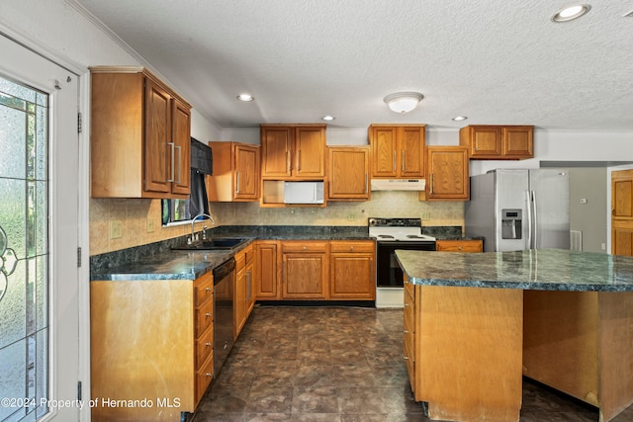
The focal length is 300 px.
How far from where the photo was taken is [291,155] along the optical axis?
4027mm

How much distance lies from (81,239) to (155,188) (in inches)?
18.7

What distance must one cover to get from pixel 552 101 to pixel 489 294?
2505 mm

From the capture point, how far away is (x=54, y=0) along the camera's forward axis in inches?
60.0

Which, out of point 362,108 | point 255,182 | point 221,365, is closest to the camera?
point 221,365

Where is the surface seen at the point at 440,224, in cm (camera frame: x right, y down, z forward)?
(180, 20, 438)

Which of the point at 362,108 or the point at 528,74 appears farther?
the point at 362,108

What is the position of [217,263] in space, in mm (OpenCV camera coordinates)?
(-696, 367, 2113)

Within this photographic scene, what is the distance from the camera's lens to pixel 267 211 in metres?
4.38

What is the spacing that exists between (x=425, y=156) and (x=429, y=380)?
9.76ft

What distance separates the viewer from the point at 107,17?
1756 mm

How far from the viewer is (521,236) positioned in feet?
11.9

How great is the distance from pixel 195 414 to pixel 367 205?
3218 mm

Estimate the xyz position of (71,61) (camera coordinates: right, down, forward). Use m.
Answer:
(-1.31, -0.80, 1.61)

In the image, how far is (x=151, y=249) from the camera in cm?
240

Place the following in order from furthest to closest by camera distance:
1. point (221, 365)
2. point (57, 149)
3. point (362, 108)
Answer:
point (362, 108) → point (221, 365) → point (57, 149)

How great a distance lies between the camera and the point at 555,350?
2.02 meters

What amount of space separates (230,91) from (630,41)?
302 cm

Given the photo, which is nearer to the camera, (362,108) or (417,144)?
(362,108)

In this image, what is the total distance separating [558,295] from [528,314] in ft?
0.79

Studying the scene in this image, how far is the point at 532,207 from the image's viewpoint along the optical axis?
3.59m

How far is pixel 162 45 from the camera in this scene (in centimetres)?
207

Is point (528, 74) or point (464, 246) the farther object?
point (464, 246)
